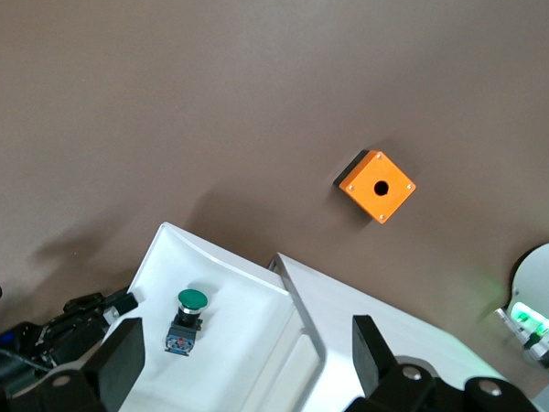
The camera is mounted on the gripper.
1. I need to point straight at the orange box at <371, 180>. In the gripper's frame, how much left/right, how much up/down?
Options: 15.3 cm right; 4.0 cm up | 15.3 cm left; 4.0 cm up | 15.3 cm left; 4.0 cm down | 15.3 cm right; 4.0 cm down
15.3 cm right; 4.0 cm up
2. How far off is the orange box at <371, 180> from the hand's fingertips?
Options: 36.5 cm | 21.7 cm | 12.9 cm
36.5 cm
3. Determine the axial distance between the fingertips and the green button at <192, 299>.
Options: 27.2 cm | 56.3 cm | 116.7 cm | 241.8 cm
27.2 cm
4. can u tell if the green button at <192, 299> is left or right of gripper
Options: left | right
left
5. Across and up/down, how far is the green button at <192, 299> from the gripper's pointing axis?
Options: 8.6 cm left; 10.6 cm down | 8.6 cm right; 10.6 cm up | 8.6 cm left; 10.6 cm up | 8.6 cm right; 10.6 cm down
8.6 cm left; 10.6 cm down
